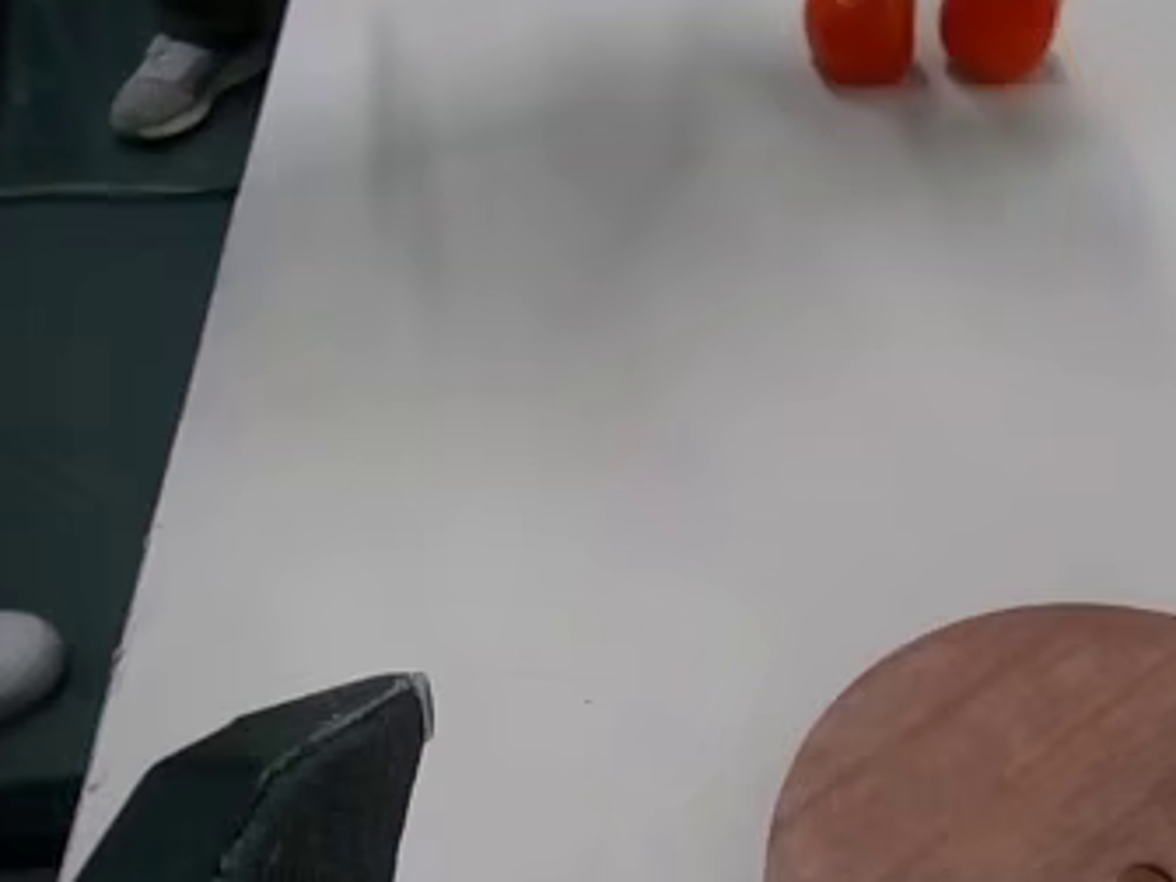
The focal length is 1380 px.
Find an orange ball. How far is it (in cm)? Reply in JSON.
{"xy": [1002, 12], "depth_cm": 43.1}
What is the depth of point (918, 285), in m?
0.381
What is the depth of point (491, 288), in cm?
37.2
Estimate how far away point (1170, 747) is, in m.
0.270
